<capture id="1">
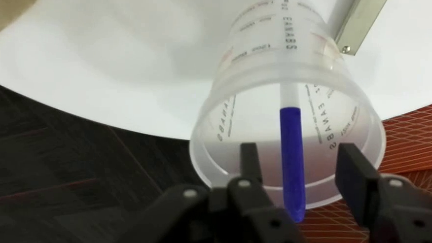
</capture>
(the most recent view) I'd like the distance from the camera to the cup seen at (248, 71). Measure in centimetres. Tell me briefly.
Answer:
About 17.3 cm.
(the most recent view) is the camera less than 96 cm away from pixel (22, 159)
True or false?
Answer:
false
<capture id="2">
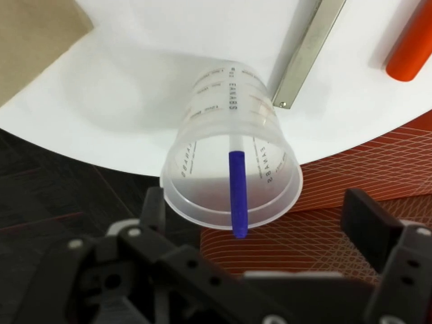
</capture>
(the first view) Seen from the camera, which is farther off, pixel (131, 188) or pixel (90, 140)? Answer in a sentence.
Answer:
Pixel (131, 188) is deeper.
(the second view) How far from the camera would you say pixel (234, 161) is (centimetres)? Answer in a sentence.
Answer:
It's roughly 25.9 cm from the lens.
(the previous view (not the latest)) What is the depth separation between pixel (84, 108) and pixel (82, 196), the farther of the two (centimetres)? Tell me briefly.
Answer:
Something like 144.0 cm.
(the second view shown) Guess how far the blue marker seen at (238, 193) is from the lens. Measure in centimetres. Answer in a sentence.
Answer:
I'd estimate 24.9 cm.
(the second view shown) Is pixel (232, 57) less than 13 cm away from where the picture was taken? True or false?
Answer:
false
